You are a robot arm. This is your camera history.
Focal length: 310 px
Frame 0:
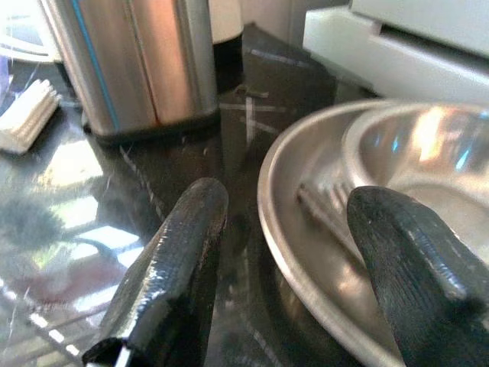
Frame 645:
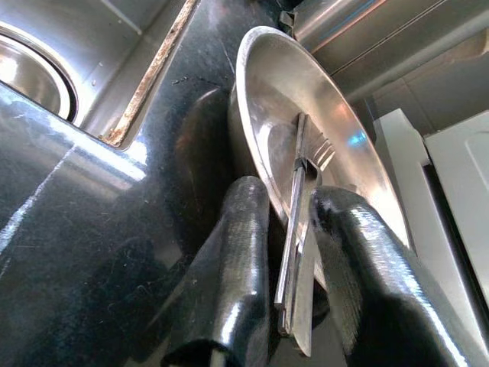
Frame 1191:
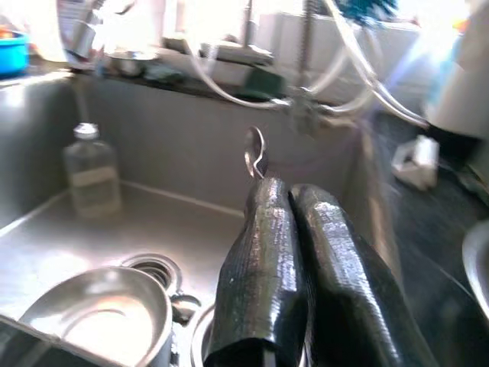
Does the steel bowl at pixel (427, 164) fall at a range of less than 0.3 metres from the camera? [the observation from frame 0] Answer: yes
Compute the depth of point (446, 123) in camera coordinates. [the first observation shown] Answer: 0.175 metres from the camera.
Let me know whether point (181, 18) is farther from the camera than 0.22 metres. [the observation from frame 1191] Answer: yes
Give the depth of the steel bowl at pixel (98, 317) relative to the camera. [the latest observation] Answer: Depth: 0.410 metres.
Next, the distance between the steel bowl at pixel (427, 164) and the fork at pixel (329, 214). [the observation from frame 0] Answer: Somewhere around 0.072 metres.
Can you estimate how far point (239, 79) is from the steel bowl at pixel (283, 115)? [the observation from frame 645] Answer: Around 0.099 metres.
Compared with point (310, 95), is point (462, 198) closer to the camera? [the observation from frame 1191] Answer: yes
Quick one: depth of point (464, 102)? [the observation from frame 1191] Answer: The depth is 0.347 metres.
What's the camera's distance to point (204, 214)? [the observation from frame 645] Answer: I'd estimate 0.139 metres.
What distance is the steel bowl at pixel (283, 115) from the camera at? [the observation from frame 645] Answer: The steel bowl at pixel (283, 115) sits about 0.234 metres away.
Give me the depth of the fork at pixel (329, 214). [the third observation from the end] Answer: 0.164 metres.
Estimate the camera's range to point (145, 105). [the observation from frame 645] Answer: The camera is 0.143 metres from point (145, 105).
